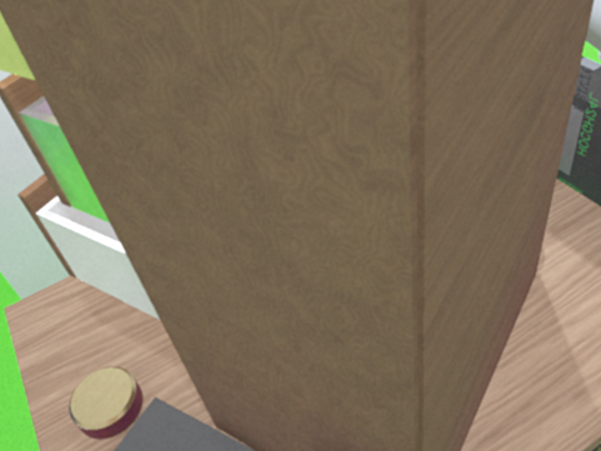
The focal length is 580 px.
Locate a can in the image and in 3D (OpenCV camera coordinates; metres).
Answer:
(105, 402), at (-0.239, 0.217, 0.722)

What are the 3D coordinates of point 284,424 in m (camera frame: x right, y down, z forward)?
(-0.016, 0.191, 0.568)

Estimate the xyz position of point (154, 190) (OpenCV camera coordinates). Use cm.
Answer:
(-9.7, -2.3, 38.9)

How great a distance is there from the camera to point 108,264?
0.607 m

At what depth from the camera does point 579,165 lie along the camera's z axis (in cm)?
93.5

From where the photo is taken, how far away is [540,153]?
1.710ft

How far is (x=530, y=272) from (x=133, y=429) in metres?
0.524

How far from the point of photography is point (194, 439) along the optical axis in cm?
68.5

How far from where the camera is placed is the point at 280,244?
0.347 meters

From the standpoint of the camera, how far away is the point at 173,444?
684 mm

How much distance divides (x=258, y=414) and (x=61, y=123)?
0.346 m

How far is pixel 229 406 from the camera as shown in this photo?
0.628 m

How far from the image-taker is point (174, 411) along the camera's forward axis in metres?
0.713
